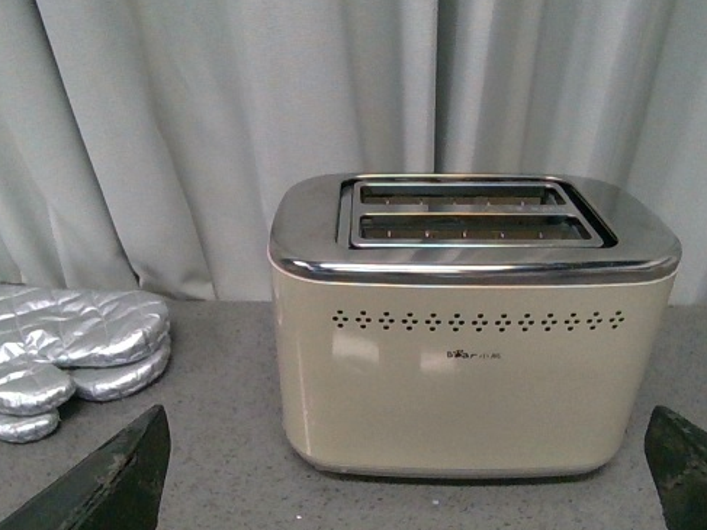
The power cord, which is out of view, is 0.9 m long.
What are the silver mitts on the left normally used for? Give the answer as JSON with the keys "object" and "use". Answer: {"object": "silver oven mitts", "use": "protecting hands from heat when holding hot things"}
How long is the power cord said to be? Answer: 0.9 m long
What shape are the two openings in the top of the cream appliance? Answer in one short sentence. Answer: They are long, narrow rectangles.
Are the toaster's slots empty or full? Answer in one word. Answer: Empty
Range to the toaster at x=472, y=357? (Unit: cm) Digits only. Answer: 34.3
